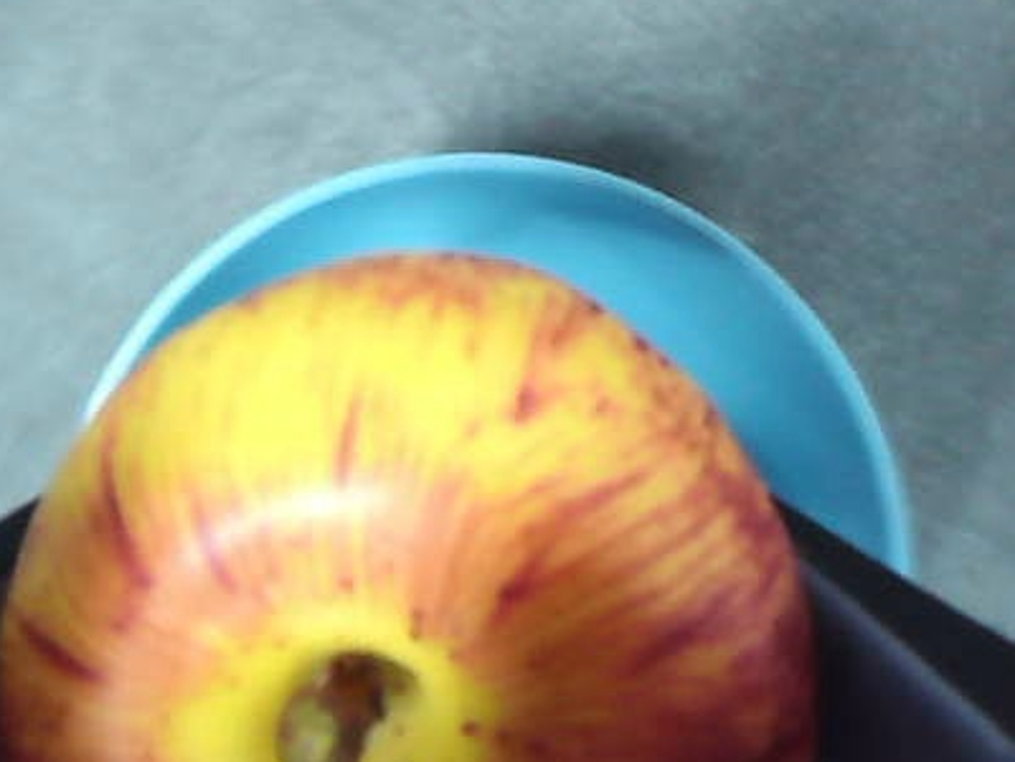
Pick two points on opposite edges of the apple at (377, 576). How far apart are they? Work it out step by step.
Real size ≈ 6.4 cm
Edges: (13, 576), (800, 576)
Size in the image = 800 - 13 = 787 px
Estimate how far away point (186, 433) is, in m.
0.09
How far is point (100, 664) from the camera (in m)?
0.08
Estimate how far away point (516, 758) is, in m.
0.08
